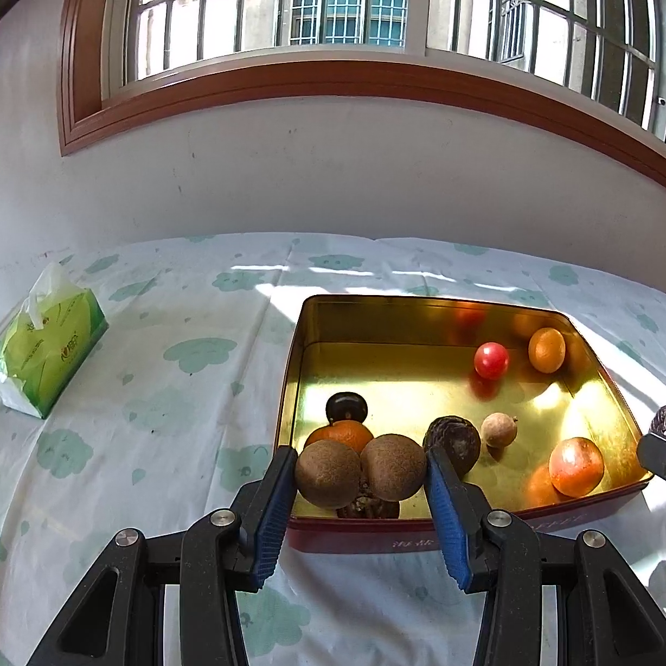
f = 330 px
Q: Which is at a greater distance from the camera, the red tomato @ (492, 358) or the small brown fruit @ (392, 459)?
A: the red tomato
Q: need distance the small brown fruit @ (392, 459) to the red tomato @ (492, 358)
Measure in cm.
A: approximately 17.5 cm
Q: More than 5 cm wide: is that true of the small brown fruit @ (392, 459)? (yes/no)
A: no
